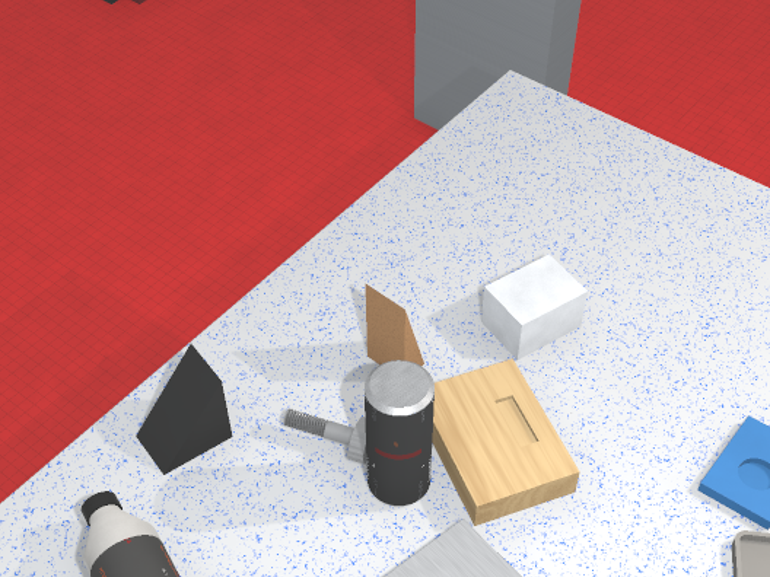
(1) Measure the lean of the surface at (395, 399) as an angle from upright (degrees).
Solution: about 89 degrees
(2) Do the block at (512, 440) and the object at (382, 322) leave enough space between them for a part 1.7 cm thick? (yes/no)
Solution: yes
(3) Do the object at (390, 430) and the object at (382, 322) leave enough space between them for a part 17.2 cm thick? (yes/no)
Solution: no
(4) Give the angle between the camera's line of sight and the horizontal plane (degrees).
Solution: about 47 degrees
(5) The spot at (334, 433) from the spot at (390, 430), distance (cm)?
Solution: about 11.4 cm
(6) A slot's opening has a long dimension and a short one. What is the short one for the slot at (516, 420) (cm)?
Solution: about 1.7 cm
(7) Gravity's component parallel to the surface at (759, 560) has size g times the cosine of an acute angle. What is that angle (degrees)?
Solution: about 90 degrees
